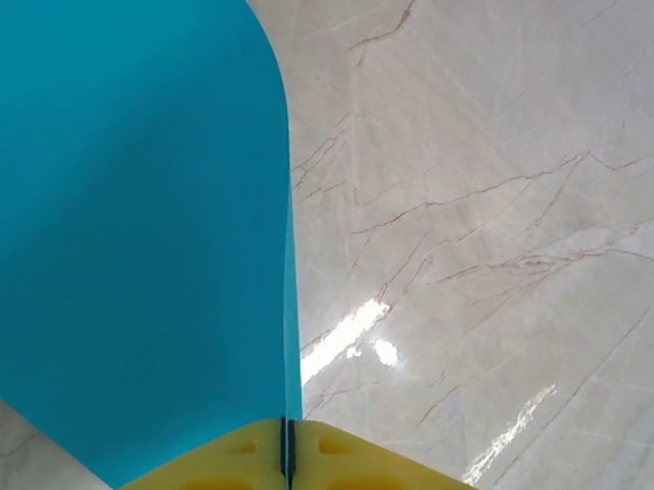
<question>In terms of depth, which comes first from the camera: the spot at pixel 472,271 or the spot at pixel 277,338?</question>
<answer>the spot at pixel 277,338</answer>
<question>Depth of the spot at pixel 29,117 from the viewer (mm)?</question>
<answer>105 mm</answer>
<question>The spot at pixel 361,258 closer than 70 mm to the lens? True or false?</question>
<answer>false</answer>
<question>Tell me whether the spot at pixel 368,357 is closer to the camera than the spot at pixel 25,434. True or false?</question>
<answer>false</answer>
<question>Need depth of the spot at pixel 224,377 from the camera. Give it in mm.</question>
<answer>125 mm</answer>
